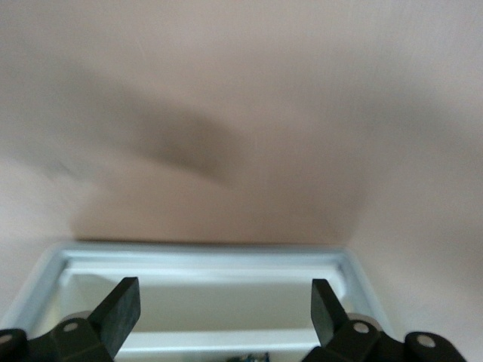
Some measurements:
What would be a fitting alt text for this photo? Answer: A robot gripper's two black fingers reach toward a pale, rimmed container on a light brownish surface.
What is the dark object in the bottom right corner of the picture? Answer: It is one of the gripper's black fingers, with round fasteners on it.
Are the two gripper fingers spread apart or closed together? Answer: Spread apart
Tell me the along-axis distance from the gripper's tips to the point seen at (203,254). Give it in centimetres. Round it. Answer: 11 cm.
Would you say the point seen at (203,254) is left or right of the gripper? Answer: Left.
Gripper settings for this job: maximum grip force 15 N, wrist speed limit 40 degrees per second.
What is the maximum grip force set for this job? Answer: 15 N
